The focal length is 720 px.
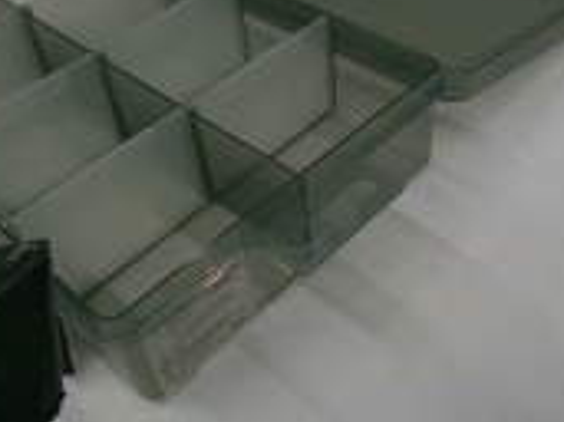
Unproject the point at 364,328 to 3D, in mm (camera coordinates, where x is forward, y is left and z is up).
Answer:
(208, -24, -34)

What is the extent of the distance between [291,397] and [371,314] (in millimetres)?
34

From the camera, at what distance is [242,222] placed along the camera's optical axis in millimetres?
184

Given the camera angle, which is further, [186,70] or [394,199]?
[186,70]

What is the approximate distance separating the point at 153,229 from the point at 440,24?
0.509ft

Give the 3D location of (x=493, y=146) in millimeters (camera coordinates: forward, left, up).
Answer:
(254, -77, 23)

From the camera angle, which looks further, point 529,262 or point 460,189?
point 460,189

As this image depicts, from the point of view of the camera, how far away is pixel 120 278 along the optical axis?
229mm

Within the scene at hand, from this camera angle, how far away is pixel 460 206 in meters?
0.236

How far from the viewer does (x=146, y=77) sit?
265mm

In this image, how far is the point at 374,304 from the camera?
8.37 inches

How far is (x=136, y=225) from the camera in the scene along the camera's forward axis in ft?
0.743

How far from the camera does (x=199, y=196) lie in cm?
24.1

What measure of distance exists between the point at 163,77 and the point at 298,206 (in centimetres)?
10.5

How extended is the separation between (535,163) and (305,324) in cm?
10.2

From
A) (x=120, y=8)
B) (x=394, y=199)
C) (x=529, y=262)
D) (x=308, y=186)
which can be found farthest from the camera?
(x=120, y=8)

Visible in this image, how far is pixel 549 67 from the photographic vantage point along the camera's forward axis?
28.2 cm

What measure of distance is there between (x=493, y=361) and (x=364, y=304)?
4.1 cm

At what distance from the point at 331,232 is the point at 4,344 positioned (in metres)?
0.119

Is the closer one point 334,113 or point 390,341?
point 390,341

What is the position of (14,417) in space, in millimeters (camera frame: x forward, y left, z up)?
(78, 28, -22)

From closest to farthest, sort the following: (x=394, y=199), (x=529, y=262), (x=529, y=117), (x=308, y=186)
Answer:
(x=308, y=186) < (x=529, y=262) < (x=394, y=199) < (x=529, y=117)

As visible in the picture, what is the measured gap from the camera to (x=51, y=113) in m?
0.244
